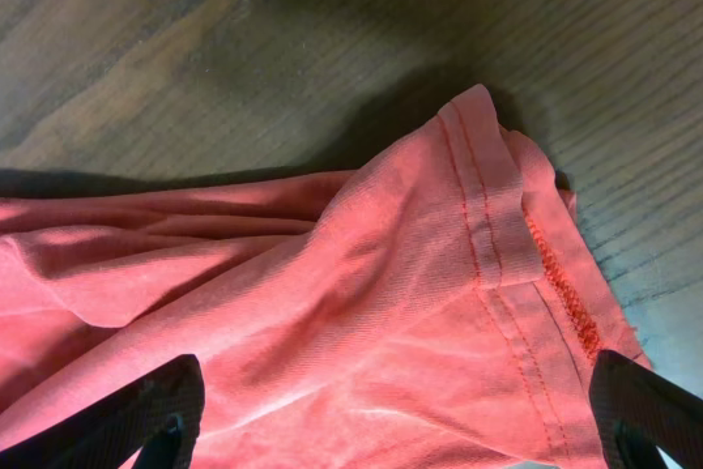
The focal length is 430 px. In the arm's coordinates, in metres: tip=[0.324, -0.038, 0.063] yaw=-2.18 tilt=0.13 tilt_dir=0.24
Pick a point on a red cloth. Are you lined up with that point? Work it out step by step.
Red cloth: pixel (380, 294)
Spot straight below the gripper: (405, 305)
Gap right in the picture ≈ -0.008 m
Gap up in the picture ≈ 0.001 m
Picture right, in the arm's axes = (cos(yaw), sin(yaw)) = (cos(-2.18), sin(-2.18)) = (-0.572, -0.820)
Picture up, in the arm's axes = (-sin(yaw), cos(yaw)) = (0.820, -0.572)
Move = gap right · picture right + gap up · picture up = -0.008 · (-0.572, -0.820) + 0.001 · (0.820, -0.572) = (0.005, 0.006) m
New position = tip + move = (0.324, -0.038) + (0.005, 0.006) = (0.329, -0.032) m
Length of the move = √(0.005² + 0.006²) = 0.008 m
Lined up (within 0.02 m)? 0.008 < 0.02, so yes
